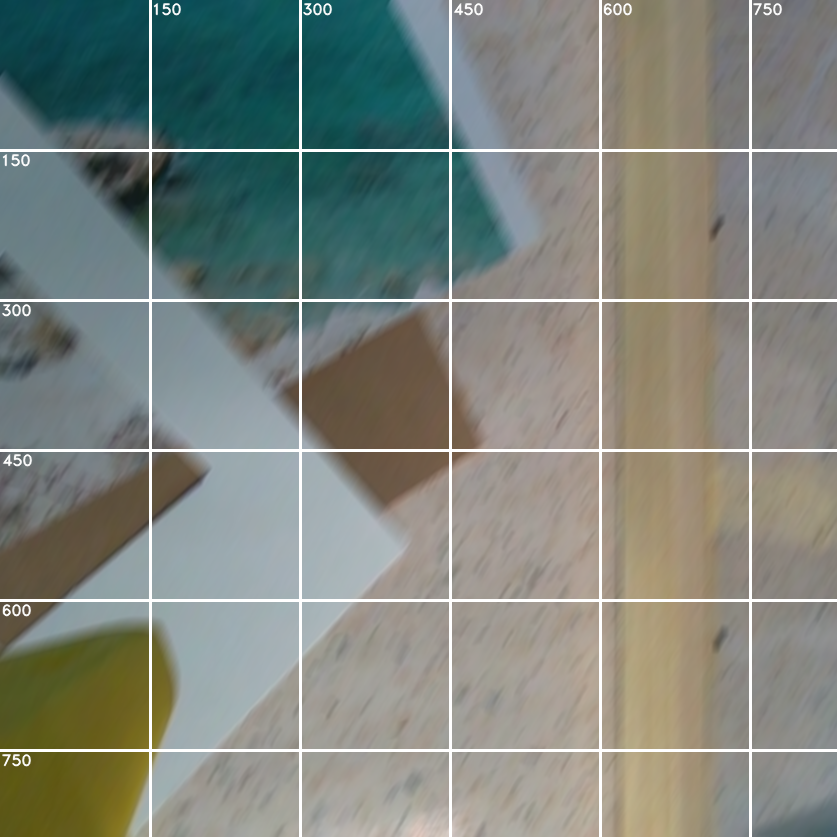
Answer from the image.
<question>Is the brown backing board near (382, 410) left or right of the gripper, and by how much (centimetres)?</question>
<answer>Left: 3.4 centimetres.</answer>
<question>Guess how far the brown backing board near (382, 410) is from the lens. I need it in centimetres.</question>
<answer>About 18.7 centimetres.</answer>
